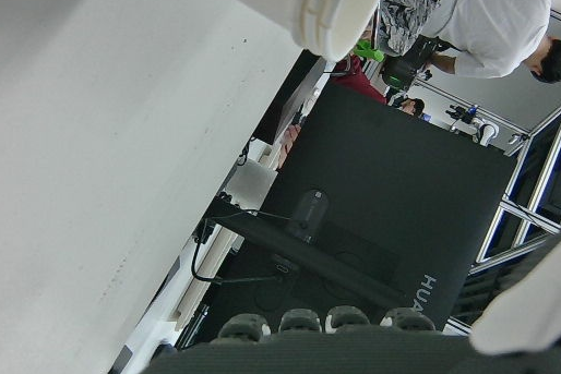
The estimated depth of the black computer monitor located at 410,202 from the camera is 74cm.
